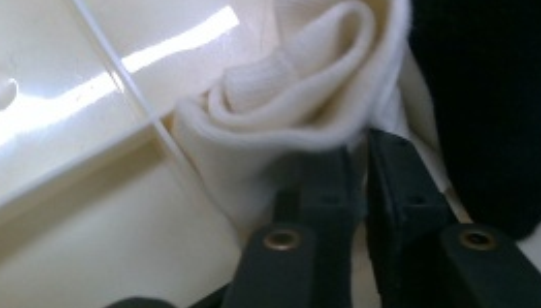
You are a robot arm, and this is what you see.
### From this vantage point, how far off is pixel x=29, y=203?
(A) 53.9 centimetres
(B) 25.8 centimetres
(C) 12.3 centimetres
(C) 12.3 centimetres

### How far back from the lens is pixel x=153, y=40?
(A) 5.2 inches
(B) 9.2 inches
(A) 5.2 inches

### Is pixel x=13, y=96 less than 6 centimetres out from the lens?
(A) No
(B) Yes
(A) No

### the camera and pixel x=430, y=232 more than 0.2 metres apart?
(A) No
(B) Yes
(A) No

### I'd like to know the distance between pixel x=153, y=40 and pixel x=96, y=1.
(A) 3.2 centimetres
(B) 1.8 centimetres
(B) 1.8 centimetres

